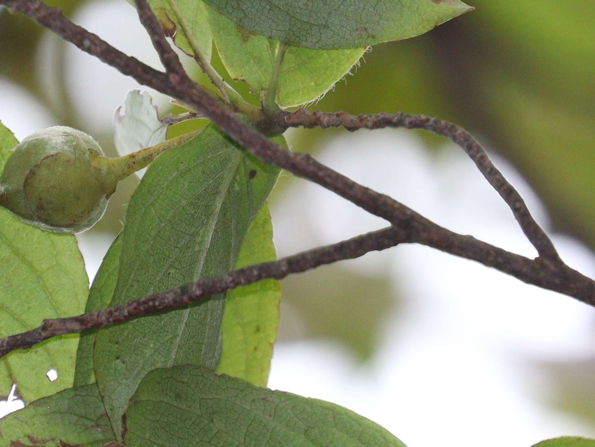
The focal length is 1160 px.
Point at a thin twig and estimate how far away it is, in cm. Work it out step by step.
Pixel: (441, 130)
Edge pixels: (282, 112), (559, 259)
Span in the image = √((559 - 282)² + (259 - 112)²) = 314 px
Physical span ≈ 2.5 cm
Distance from the camera = focal length · physical span / span in the image = 1160 · 2.5 / 314 = 9.2 cm
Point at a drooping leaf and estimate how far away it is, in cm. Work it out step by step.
Pixel: (176, 255)
Edge pixels: (113, 424), (226, 138)
Span in the image = √((226 - 113)² + (424 - 138)²) = 308 px
Physical span ≈ 2.9 cm
Distance from the camera = focal length · physical span / span in the image = 1160 · 2.9 / 308 = 10.9 cm
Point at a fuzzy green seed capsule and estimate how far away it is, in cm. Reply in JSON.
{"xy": [63, 179], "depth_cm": 10.7}
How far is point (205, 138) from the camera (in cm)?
11.0
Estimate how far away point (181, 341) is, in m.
0.108
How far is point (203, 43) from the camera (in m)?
0.118
